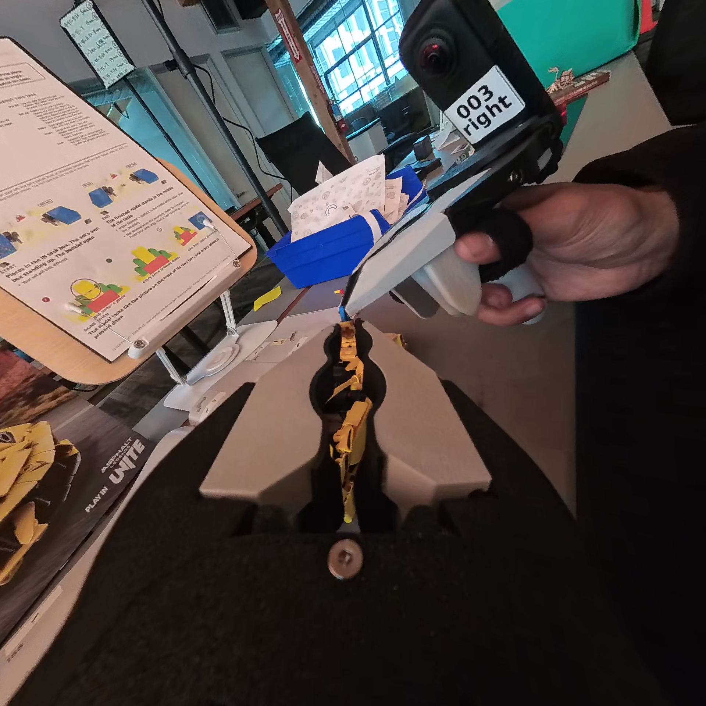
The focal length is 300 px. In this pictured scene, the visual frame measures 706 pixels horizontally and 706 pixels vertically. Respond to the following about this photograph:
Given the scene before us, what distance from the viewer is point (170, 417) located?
50.4cm

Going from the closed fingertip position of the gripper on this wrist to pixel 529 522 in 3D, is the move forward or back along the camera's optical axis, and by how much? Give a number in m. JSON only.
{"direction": "back", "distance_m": 0.094}

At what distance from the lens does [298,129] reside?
1393 millimetres

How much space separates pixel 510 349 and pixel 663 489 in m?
0.149

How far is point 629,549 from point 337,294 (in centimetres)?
49.2

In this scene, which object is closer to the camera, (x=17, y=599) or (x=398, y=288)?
(x=398, y=288)

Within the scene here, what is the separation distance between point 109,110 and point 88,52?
2106mm

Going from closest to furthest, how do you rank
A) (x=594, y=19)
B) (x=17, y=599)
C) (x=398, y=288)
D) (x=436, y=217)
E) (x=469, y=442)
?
(x=469, y=442) → (x=436, y=217) → (x=398, y=288) → (x=17, y=599) → (x=594, y=19)

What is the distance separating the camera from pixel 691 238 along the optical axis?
0.174 m

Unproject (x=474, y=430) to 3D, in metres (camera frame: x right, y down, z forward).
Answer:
(0.032, 0.020, 0.078)

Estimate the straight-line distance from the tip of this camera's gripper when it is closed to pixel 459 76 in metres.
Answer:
0.159

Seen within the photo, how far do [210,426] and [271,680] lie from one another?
0.054m

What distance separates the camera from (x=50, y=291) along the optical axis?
1.199 ft

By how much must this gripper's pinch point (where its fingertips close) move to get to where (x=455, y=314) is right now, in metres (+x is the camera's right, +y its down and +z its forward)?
(0.058, -0.007, 0.015)

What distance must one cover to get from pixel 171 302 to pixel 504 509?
484 mm

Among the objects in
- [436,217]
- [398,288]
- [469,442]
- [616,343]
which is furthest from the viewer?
[616,343]

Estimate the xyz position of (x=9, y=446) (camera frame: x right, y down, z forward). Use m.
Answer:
(-0.375, 0.102, 0.323)

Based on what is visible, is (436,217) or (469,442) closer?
(469,442)

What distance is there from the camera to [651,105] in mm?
523

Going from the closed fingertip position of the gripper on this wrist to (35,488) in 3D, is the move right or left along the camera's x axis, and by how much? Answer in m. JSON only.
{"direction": "left", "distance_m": 0.357}

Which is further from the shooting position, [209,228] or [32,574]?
[209,228]

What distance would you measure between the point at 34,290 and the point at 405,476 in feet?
1.645

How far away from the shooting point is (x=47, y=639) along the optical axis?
0.890 ft

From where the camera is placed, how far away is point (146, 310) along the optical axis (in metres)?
0.411

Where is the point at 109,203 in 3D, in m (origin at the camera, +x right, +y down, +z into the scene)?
(-0.351, -0.215, 0.426)

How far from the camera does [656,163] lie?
176 mm

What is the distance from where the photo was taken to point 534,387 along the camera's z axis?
0.235 m
